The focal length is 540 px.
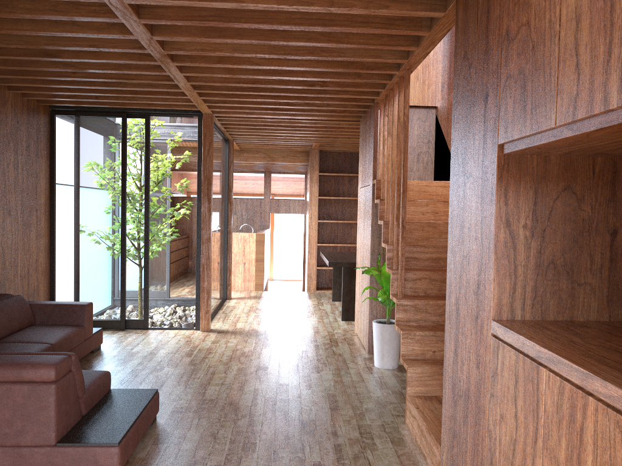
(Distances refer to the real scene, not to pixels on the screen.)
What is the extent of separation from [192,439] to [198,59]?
246 cm

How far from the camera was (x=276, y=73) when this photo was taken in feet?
13.1

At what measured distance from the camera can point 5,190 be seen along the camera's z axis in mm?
4692

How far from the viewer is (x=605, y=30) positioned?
129cm

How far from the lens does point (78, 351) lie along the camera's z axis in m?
4.35

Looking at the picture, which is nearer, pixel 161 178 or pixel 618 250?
pixel 618 250

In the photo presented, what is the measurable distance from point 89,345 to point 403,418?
2780mm

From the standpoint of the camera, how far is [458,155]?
7.90ft

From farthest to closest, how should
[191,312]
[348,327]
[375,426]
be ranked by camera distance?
[191,312], [348,327], [375,426]

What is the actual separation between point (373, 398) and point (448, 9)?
253cm

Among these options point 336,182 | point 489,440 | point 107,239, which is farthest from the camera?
point 336,182

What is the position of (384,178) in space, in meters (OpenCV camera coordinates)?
(0.55, -0.49, 4.56)

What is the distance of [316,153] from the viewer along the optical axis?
28.2ft

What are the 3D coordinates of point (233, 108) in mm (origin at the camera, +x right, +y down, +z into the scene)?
(-861, -1276, 5374)

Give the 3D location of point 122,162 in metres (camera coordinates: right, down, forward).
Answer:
(-2.05, -0.76, 5.60)

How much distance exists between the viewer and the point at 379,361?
4494mm

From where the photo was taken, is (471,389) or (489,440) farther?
(471,389)

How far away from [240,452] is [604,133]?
2.36 meters

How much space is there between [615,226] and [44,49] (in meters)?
3.60

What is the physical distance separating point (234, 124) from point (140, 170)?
1.31 m

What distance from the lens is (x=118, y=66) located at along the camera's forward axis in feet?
12.9

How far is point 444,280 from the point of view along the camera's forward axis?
3.93 m

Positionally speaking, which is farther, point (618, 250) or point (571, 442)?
point (618, 250)
